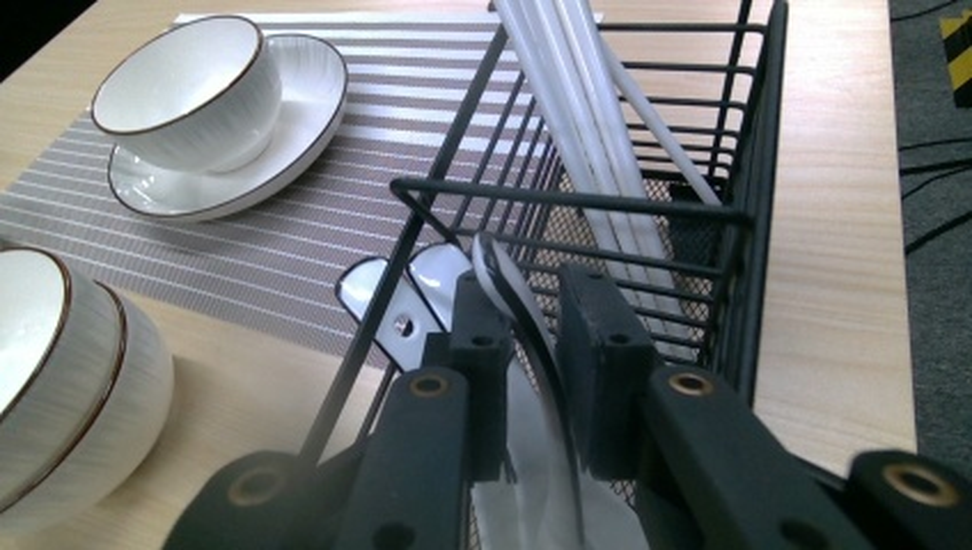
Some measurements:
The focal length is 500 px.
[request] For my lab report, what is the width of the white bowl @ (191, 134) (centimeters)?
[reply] 10 centimeters
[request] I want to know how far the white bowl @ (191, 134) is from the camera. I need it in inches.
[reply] 11 inches
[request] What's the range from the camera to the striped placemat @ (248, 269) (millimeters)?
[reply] 308 millimeters
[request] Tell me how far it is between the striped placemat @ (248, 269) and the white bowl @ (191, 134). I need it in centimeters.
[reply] 8 centimeters
